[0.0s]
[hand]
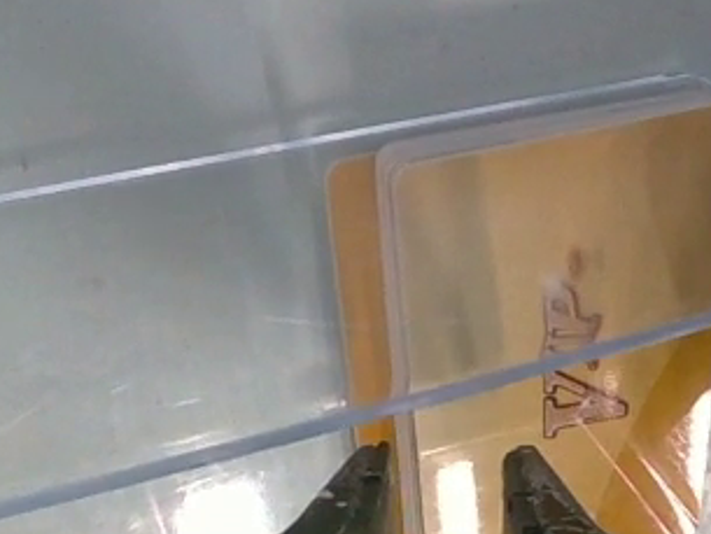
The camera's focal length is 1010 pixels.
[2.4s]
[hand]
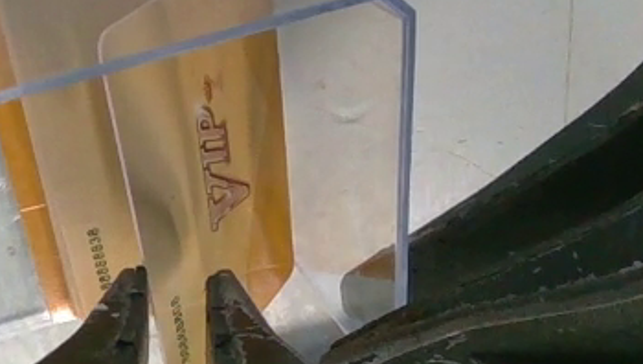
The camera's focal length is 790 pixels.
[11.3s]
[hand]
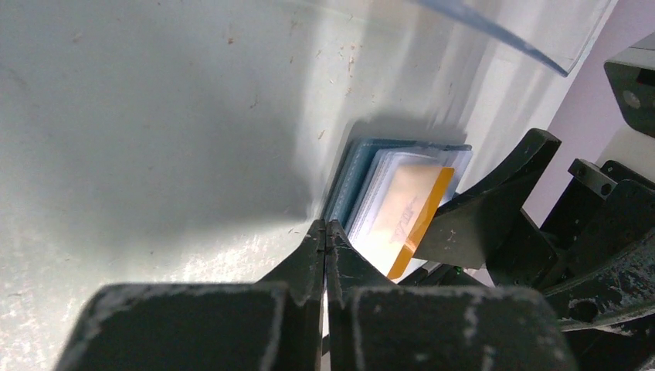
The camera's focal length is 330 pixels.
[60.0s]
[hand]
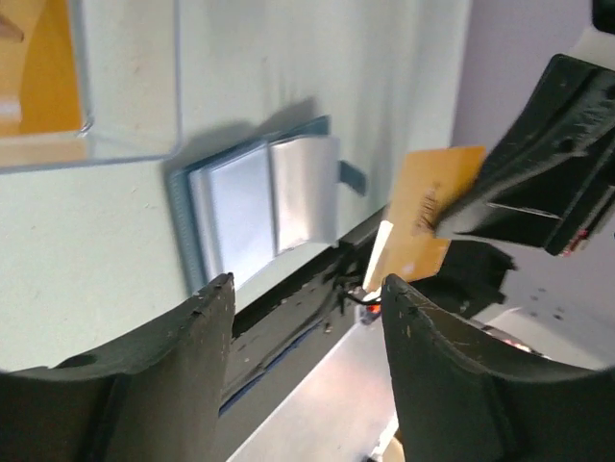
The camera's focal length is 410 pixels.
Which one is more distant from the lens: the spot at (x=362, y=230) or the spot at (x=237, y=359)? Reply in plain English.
In this photo, of the spot at (x=362, y=230) and the spot at (x=237, y=359), the more distant one is the spot at (x=362, y=230).
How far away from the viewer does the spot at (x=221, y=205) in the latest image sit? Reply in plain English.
Relative to the camera, the spot at (x=221, y=205) in the latest image sits at a depth of 26.4 centimeters.
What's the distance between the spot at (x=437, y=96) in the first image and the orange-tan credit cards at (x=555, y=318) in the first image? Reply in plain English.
Between the spot at (x=437, y=96) in the first image and the orange-tan credit cards at (x=555, y=318) in the first image, the distance is 3.7 centimeters.
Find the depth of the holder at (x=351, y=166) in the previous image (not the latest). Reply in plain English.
The depth of the holder at (x=351, y=166) in the previous image (not the latest) is 15.1 centimeters.
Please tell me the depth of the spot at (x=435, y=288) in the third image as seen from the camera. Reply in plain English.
The distance between the camera and the spot at (x=435, y=288) in the third image comes out to 3.5 centimeters.
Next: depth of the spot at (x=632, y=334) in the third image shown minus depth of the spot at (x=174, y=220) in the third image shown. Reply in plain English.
The depth of the spot at (x=632, y=334) in the third image shown minus the depth of the spot at (x=174, y=220) in the third image shown comes out to 2.5 centimeters.
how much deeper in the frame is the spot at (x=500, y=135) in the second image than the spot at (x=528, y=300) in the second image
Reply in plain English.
Relative to the camera, the spot at (x=500, y=135) in the second image is deeper than the spot at (x=528, y=300) in the second image by 10.2 centimeters.
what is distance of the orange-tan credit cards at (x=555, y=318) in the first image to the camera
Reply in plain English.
From where the picture was taken, the orange-tan credit cards at (x=555, y=318) in the first image is about 14.9 centimeters away.
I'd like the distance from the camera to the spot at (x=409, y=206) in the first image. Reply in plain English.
The distance between the lens and the spot at (x=409, y=206) in the first image is 14.0 centimeters.
